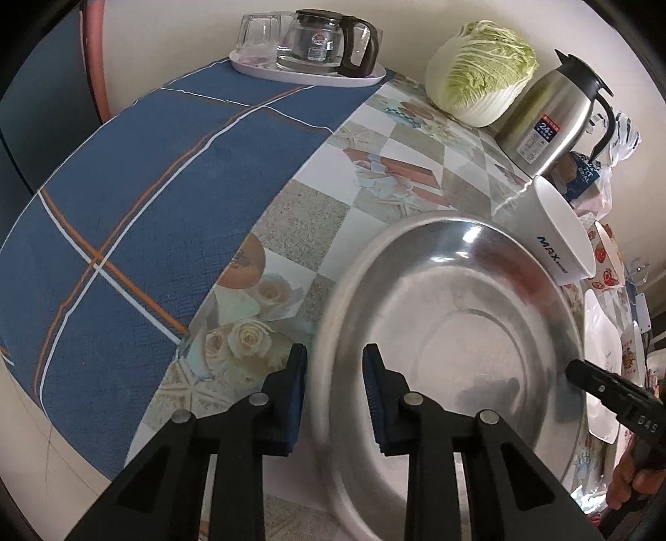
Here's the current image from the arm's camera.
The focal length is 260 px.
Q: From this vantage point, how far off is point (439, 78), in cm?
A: 25.8 cm
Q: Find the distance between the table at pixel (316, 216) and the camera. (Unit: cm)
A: 16.8 cm
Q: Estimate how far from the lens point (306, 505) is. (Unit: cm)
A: 9.2 cm
